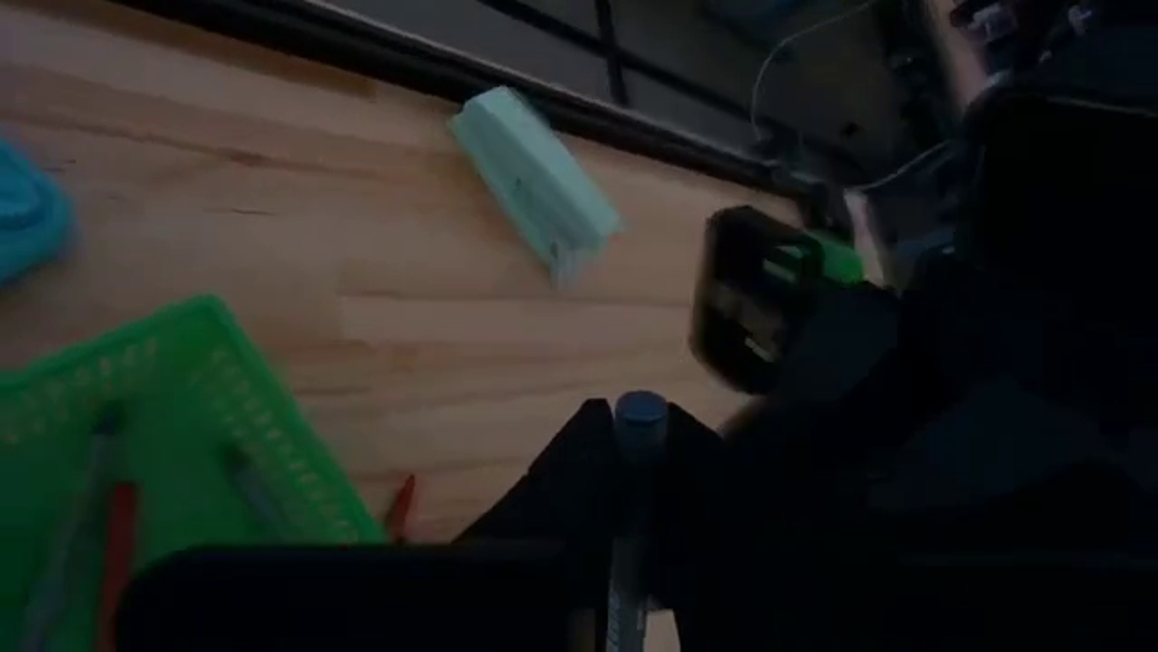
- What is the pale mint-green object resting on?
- A wooden tabletop
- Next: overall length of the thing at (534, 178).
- about 11.4 centimetres
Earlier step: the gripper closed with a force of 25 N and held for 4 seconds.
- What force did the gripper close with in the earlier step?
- 25 N
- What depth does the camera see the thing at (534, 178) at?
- about 34.9 centimetres
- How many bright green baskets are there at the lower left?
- One
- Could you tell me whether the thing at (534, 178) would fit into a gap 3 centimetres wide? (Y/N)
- N
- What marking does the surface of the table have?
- Wood grain
